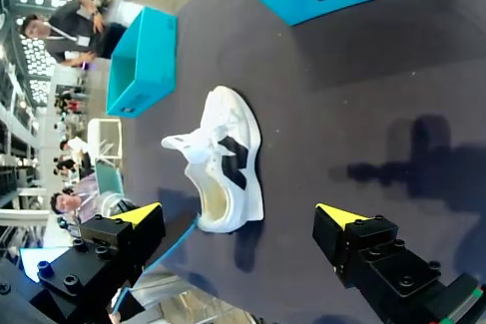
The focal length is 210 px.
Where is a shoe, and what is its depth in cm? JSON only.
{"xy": [220, 151], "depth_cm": 36.3}
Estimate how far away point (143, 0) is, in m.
3.444
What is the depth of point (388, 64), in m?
0.250
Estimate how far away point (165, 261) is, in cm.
66.9
